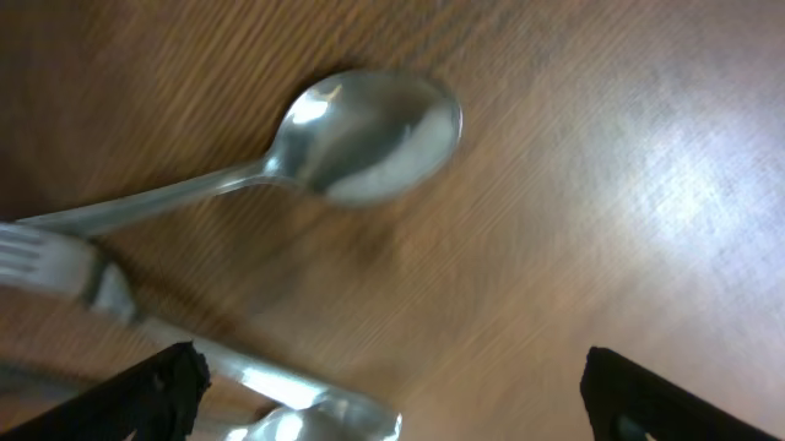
Looking at the fork at [53, 265] and the spoon at [369, 130], the one closer to the robot's fingers is the spoon.
